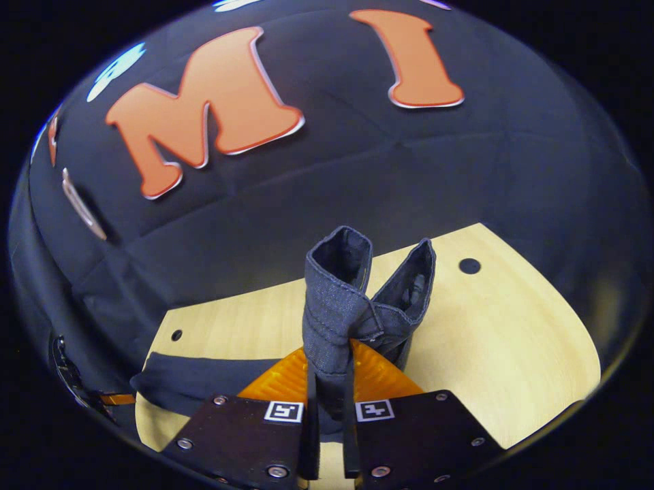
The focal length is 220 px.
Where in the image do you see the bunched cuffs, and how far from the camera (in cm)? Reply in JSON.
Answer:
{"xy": [339, 300], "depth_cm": 9.7}

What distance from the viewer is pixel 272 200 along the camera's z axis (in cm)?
40.7

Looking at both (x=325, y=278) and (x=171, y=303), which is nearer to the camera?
(x=325, y=278)

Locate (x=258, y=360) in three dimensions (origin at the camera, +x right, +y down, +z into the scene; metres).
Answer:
(-0.134, 0.255, 0.356)

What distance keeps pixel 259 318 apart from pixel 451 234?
519mm

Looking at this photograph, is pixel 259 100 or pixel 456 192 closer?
pixel 259 100

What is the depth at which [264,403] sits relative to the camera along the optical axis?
0.060 metres

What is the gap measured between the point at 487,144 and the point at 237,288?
2.503 ft

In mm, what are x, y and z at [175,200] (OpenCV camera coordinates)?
(-319, -109, 371)

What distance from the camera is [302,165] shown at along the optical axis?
36.5 cm

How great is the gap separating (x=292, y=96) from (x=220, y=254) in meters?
0.421

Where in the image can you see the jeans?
(195, 381)

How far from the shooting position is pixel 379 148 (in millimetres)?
353

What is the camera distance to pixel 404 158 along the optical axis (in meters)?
0.369

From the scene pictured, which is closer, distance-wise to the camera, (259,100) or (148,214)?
(259,100)

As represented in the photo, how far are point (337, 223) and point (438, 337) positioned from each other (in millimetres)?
321

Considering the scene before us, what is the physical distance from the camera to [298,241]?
48.2 cm

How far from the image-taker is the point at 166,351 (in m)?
0.456

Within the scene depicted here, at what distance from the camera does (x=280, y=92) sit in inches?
10.52
